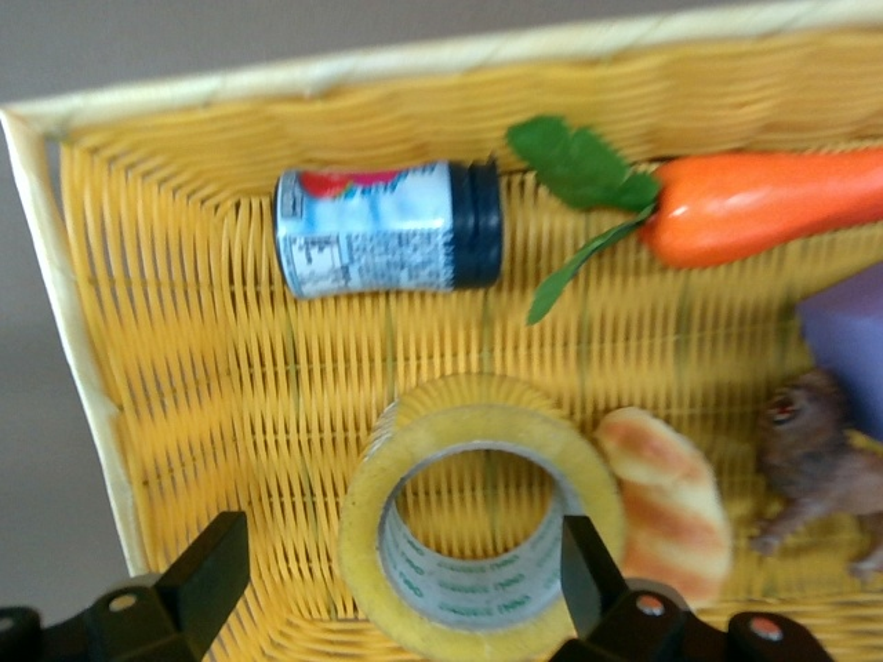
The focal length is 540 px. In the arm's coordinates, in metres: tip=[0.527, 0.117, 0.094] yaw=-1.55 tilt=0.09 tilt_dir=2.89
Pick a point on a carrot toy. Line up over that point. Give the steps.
Carrot toy: at (709, 210)
Where the gripper would land: (417, 472)
Error right in the picture ~ 0.107 m
Error up in the picture ~ 0.096 m
Picture right, in the arm's axes = (cos(yaw), sin(yaw)) = (cos(-1.55), sin(-1.55)) = (0.021, -1.000)
Picture up, in the arm's axes = (-sin(yaw), cos(yaw)) = (1.000, 0.021)
Move = error right * picture right + error up * picture up = 0.107 * (0.021, -1.000) + 0.096 * (1.000, 0.021) = (0.098, -0.105) m
Goal = tip + move = (0.527, 0.117) + (0.098, -0.105) = (0.625, 0.012) m
Length of the move = sqrt(0.098**2 + (-0.105)**2) = 0.144 m
Lined up already (within 0.02 m)? 0.144 >= 0.02, so no
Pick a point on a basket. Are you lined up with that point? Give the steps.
Basket: at (235, 393)
Where the gripper would land: (417, 472)
Error right in the picture ~ -0.086 m
Error up in the picture ~ 0.017 m
Picture right, in the arm's axes = (cos(yaw), sin(yaw)) = (cos(-1.55), sin(-1.55)) = (0.021, -1.000)
Picture up, in the arm's axes = (-sin(yaw), cos(yaw)) = (1.000, 0.021)
Move = error right * picture right + error up * picture up = -0.086 * (0.021, -1.000) + 0.017 * (1.000, 0.021) = (0.015, 0.086) m
Goal = tip + move = (0.527, 0.117) + (0.015, 0.086) = (0.542, 0.203) m
Length of the move = sqrt(0.015**2 + 0.086**2) = 0.087 m
Lined up (within 0.02 m)? 0.087 >= 0.02, so no
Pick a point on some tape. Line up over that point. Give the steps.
Tape: at (498, 607)
Where the gripper would land: (417, 472)
Error right in the picture ~ 0.033 m
Error up in the picture ~ -0.069 m
Picture right, in the arm's axes = (cos(yaw), sin(yaw)) = (cos(-1.55), sin(-1.55)) = (0.021, -1.000)
Picture up, in the arm's axes = (-sin(yaw), cos(yaw)) = (1.000, 0.021)
Move = error right * picture right + error up * picture up = 0.033 * (0.021, -1.000) + (-0.069) * (1.000, 0.021) = (-0.068, -0.034) m
Goal = tip + move = (0.527, 0.117) + (-0.068, -0.034) = (0.459, 0.083) m
Length of the move = sqrt((-0.068)**2 + (-0.034)**2) = 0.076 m
Lined up already (within 0.02 m)? 0.076 >= 0.02, so no
